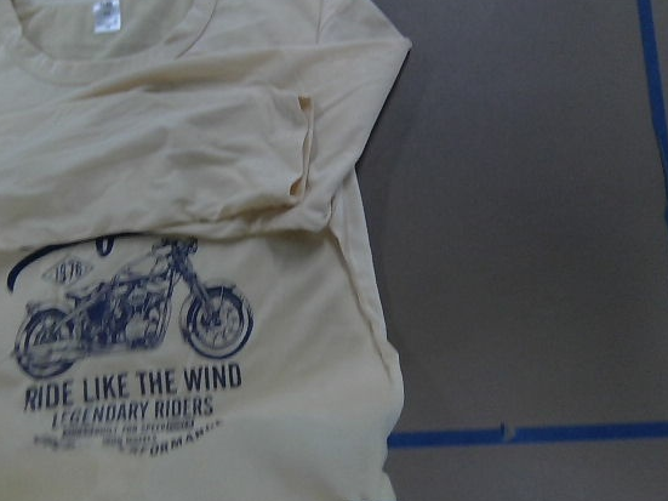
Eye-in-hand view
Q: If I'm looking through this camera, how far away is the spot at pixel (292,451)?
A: 34.1 centimeters
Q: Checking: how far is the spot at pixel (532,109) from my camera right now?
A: 40.7 centimeters
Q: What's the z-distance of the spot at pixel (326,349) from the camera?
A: 37.2 centimeters
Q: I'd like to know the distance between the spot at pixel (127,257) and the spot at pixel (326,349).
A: 15.2 centimeters
